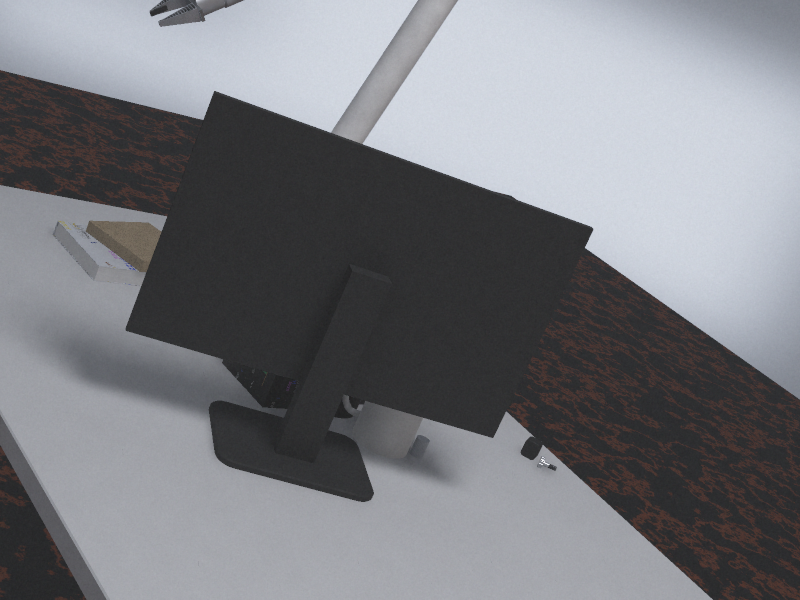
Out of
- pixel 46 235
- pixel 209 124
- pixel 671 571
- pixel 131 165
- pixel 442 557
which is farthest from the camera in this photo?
pixel 131 165

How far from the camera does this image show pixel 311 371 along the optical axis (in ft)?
5.524

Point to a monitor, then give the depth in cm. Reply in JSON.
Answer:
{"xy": [347, 288], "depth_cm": 164.9}

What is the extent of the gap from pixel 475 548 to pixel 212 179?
1.932ft

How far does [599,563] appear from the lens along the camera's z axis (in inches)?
72.24

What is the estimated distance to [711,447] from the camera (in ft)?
17.784

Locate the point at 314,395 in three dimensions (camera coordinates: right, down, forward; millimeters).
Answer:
(-110, 123, 1698)

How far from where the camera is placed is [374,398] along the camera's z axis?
1.747m

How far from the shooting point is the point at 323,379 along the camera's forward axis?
5.550 feet

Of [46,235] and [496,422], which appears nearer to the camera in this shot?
[496,422]

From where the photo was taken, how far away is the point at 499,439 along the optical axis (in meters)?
2.110

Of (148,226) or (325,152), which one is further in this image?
(148,226)

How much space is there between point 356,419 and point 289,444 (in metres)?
0.247

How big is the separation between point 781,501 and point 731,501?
34.5 cm

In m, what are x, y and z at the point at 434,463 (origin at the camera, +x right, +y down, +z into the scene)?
(0.050, 0.239, 1.920)

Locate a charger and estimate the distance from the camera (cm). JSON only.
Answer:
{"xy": [531, 448], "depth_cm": 207.8}

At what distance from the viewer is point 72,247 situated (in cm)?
209.3

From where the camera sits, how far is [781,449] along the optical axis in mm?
5794

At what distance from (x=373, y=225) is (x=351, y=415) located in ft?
1.312
